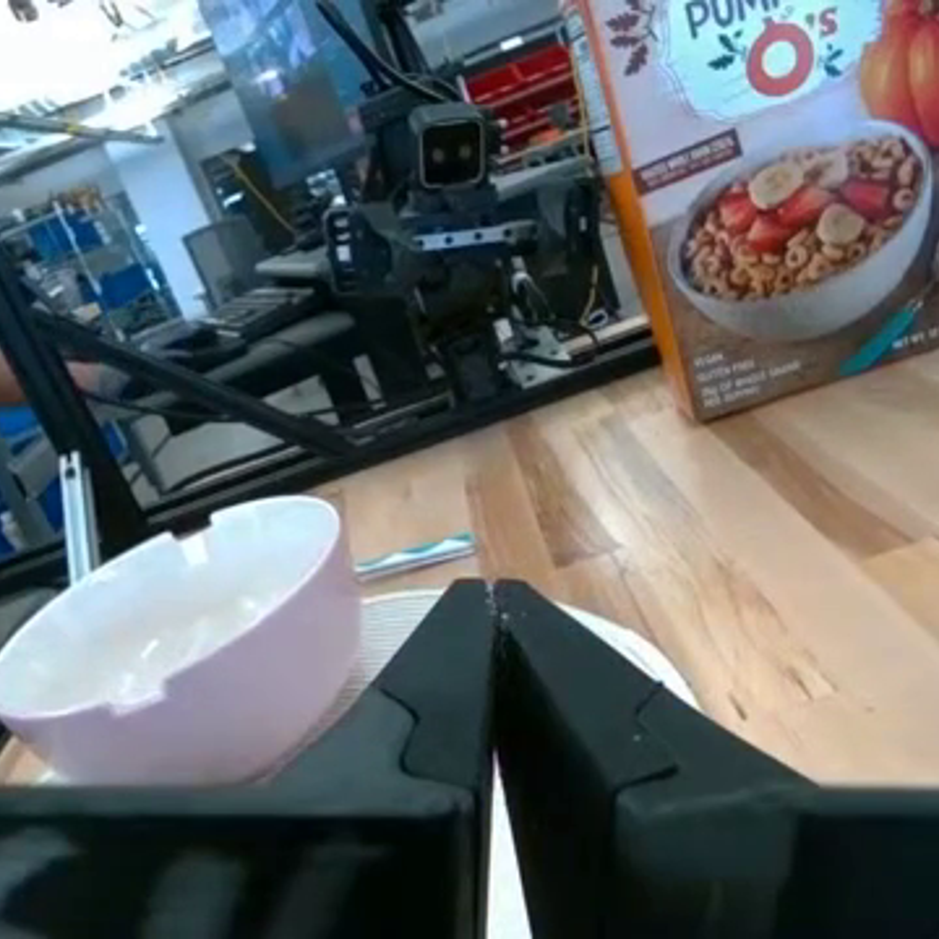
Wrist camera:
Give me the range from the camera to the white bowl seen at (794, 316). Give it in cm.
Close to 59.0 cm.

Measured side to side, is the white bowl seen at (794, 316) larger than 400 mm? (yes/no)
No

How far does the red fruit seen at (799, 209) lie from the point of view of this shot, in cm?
Somewhere near 56.5 cm.

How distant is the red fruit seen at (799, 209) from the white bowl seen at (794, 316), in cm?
They're about 7.2 cm apart.

